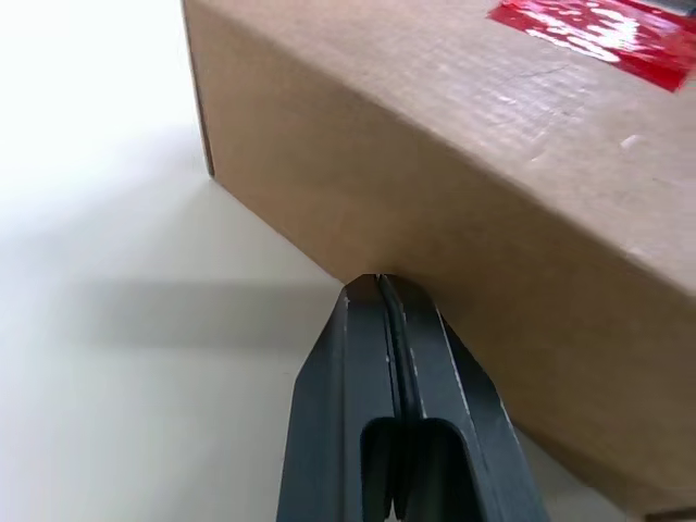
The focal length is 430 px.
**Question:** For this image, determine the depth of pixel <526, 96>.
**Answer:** 7.6 centimeters

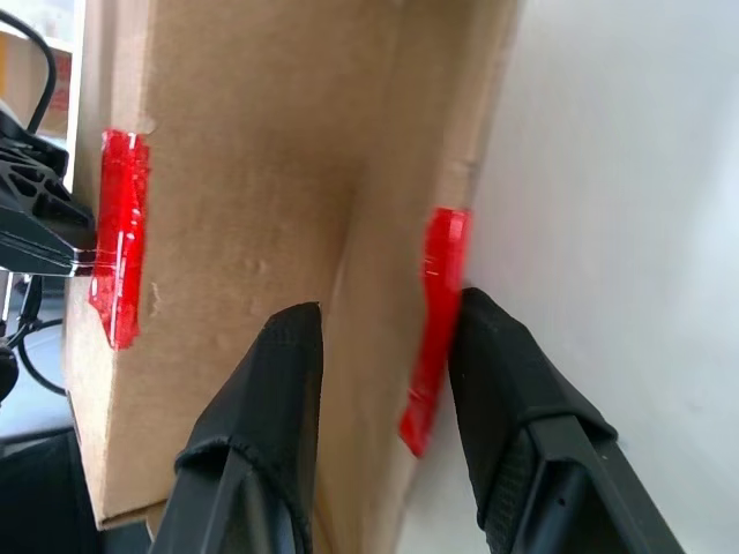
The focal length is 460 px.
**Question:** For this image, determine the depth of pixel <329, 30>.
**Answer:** 10.0 centimeters

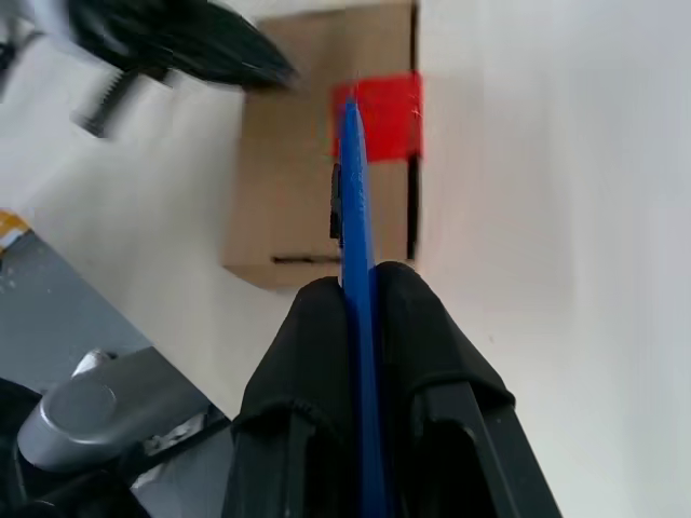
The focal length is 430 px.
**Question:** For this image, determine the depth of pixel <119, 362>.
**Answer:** 45.4 centimeters

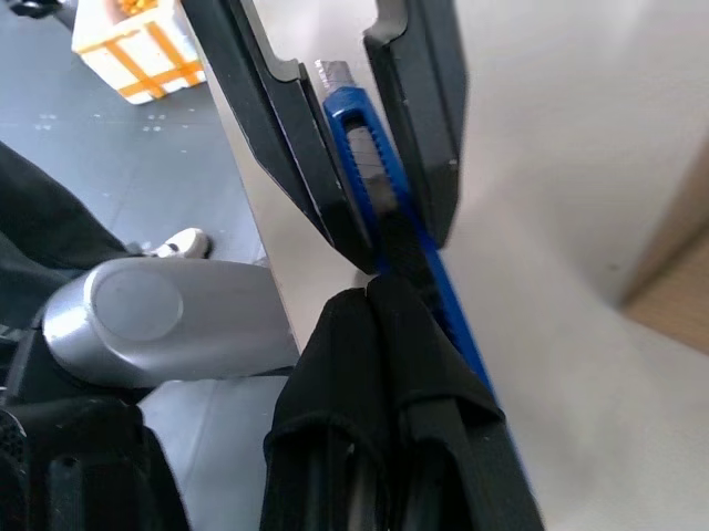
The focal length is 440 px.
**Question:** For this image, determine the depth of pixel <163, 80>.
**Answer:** 121.4 centimeters

